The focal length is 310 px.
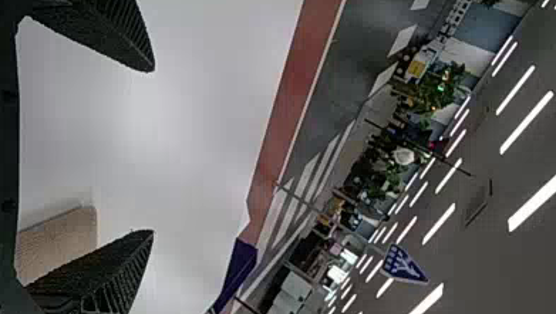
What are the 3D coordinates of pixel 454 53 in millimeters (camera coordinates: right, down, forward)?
(7376, -4352, 12710)

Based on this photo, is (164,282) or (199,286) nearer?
(164,282)

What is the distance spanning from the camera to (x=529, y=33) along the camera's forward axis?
909.4 cm

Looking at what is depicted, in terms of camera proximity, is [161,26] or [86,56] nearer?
[86,56]

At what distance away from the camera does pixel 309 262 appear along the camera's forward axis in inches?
378.46

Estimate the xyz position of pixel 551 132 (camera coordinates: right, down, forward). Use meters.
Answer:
(3.859, -0.343, 4.309)

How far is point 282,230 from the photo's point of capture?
6171 mm

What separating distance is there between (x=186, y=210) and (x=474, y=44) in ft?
49.821

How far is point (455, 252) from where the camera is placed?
16.792 feet

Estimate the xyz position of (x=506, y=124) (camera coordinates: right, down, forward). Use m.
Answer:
(4.698, -0.674, 6.254)

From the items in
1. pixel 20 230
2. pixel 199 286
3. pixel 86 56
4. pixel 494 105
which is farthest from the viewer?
pixel 494 105

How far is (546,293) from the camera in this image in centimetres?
274.3

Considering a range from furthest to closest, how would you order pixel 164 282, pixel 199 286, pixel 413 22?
pixel 413 22 → pixel 199 286 → pixel 164 282

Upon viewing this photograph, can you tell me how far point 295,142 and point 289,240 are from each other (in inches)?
161.68

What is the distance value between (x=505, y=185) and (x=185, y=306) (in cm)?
545.7

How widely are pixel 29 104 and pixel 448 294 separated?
213.45 inches

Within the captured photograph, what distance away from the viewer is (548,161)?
3.944 m

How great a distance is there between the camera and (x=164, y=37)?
28.5cm

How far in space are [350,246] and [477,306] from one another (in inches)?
286.79

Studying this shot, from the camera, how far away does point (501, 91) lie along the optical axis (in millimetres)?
8175

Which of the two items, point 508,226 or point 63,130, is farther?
point 508,226

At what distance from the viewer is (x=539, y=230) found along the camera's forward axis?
3308mm

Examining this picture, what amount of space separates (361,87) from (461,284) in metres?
3.464
